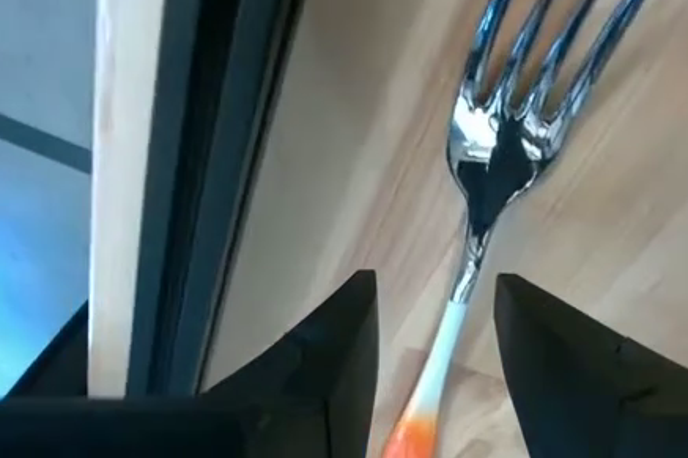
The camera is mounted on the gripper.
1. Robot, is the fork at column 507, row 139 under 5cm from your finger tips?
Yep
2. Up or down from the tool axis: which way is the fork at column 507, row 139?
Up
